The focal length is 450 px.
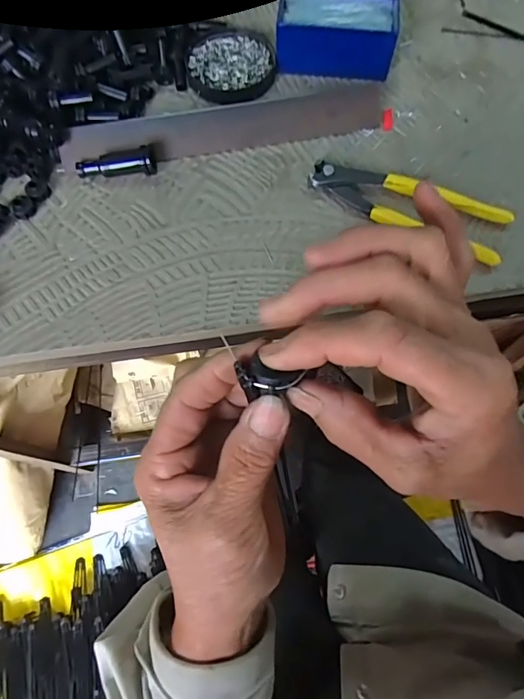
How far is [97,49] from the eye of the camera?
1.335 feet

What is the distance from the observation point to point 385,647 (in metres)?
0.386

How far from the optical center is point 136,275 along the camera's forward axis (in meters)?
0.355

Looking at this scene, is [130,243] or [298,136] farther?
[298,136]

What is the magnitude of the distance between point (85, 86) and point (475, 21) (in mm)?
406

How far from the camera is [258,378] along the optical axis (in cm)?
16.4

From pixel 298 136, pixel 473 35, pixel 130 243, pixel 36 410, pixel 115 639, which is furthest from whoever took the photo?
pixel 36 410

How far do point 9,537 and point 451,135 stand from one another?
1084mm

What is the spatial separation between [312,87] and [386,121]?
0.084 metres

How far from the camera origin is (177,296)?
0.348 metres

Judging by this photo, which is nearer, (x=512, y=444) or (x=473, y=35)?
(x=512, y=444)

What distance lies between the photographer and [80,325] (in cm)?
34.0

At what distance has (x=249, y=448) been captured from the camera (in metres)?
0.171

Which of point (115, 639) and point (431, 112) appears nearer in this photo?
point (115, 639)

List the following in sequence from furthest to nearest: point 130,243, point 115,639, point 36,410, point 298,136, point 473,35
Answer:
point 36,410, point 473,35, point 298,136, point 130,243, point 115,639

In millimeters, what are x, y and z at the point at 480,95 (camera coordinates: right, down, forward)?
(208, -242, 424)

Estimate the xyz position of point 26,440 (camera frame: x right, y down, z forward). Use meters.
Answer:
(-0.442, 0.170, 0.836)

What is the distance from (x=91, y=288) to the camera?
1.154 feet

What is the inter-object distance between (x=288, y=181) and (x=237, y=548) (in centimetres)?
31.4

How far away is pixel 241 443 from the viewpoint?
0.565 ft

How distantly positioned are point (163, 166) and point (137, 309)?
143 mm

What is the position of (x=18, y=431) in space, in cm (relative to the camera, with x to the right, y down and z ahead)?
(-44.4, 15.0, 81.1)

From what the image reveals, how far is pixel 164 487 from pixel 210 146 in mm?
322
